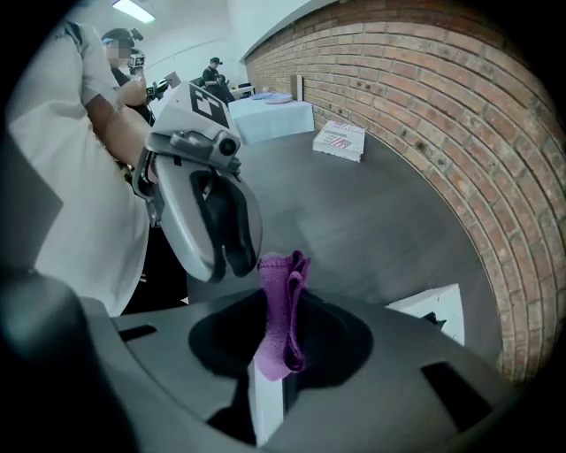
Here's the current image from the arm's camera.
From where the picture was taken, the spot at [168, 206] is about 6.6 cm away.
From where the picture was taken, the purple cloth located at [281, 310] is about 8.6 cm away.
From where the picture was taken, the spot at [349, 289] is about 21.0 cm away.
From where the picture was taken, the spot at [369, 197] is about 31.1 cm away.
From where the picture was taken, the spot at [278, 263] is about 10.2 cm away.
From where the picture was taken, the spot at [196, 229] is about 6.8 cm away.
